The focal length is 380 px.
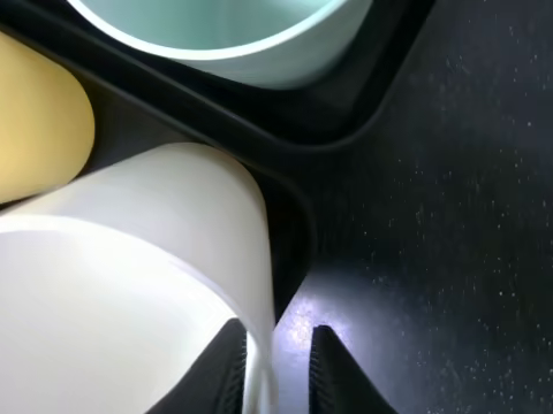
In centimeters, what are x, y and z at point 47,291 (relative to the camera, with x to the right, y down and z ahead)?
(-6.1, 2.2, 9.9)

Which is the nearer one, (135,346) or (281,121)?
(135,346)

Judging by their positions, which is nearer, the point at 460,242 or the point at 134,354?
the point at 134,354

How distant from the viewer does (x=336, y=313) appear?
15.6 cm

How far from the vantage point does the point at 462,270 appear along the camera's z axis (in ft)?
0.473

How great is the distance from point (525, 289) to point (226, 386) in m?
0.127

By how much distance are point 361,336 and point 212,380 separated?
0.323 ft

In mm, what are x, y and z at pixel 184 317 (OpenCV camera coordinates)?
(-29, 36, 120)

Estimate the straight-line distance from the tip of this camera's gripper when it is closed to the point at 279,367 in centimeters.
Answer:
7.6

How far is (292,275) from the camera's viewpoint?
15.8 centimetres

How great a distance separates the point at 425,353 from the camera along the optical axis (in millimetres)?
149

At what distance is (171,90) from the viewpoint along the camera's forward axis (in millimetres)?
159

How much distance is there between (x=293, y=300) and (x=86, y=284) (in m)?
0.082

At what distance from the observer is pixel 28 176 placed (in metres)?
0.136

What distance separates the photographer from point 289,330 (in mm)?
161

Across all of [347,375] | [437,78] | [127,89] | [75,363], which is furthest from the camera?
[127,89]

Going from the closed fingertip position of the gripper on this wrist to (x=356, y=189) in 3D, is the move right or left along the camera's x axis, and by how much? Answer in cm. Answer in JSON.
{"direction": "right", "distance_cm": 3.1}

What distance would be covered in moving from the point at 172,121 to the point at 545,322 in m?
0.169

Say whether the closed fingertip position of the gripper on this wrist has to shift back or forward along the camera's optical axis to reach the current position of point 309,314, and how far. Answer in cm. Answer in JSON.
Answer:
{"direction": "forward", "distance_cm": 6.2}

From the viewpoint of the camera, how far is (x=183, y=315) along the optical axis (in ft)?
0.394

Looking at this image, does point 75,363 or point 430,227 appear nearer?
point 75,363

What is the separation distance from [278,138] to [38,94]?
0.288ft

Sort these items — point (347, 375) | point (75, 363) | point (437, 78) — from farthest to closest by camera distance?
point (437, 78) > point (75, 363) > point (347, 375)

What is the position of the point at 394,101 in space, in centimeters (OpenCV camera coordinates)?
(4.5, -4.0, 14.5)

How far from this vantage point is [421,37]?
0.464 ft

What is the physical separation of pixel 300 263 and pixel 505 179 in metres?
0.085

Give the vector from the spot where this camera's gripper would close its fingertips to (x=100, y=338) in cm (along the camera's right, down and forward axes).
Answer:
(-5.0, 0.2, 0.8)
